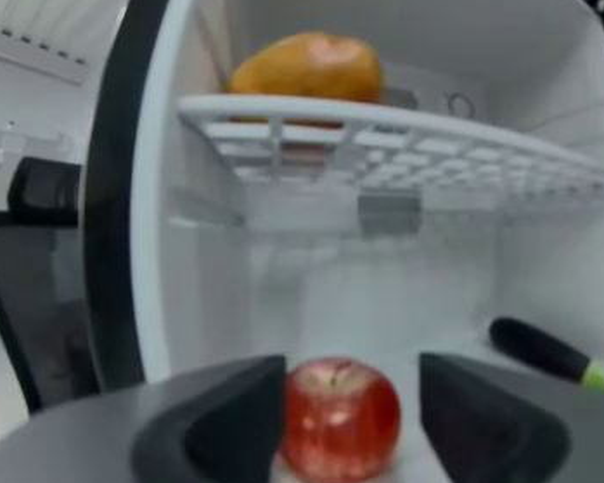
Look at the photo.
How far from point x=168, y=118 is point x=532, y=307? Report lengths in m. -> 0.40
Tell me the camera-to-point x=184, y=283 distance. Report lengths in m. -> 0.11
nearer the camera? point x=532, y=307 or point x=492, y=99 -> point x=532, y=307
